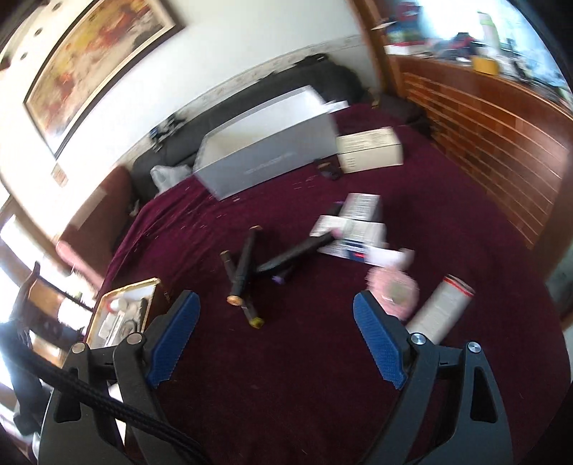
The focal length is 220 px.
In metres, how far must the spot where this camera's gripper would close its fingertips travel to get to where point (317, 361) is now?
0.117

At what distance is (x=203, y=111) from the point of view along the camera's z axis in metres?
1.445

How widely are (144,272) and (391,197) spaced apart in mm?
513

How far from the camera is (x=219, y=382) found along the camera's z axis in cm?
21.2

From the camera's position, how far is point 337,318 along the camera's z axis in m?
0.214

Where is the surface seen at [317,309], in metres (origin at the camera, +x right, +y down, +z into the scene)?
(0.046, 0.083, 0.232)

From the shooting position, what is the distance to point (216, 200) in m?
0.495

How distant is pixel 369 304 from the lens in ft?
0.310

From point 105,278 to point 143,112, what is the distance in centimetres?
151.7

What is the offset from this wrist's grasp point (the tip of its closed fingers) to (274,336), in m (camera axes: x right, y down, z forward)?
(-0.001, 0.078, 0.101)

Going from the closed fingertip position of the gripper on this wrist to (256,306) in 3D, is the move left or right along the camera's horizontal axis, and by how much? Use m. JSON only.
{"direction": "left", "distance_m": 0.025}

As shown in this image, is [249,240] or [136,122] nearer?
[249,240]

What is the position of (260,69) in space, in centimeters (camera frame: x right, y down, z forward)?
(-10.6, -119.9, 127.0)

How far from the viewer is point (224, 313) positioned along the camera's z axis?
280 millimetres

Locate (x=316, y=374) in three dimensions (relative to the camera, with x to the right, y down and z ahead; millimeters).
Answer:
(40, 137, 183)

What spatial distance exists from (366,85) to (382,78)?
0.225 m

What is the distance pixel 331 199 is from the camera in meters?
0.340

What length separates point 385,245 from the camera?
24.5 cm

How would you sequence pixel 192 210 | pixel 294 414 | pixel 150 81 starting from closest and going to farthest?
pixel 294 414, pixel 192 210, pixel 150 81

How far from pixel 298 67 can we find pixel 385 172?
4.462 feet

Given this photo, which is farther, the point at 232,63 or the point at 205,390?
the point at 232,63

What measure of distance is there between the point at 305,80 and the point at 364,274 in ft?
4.578

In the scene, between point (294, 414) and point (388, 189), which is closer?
point (294, 414)

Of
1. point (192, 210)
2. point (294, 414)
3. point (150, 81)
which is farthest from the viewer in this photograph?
point (150, 81)

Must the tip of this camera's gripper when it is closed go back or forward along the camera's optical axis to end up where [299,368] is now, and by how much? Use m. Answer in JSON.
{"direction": "forward", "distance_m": 0.065}

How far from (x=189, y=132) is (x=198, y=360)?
4.948 feet

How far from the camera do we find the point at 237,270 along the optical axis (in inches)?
11.32
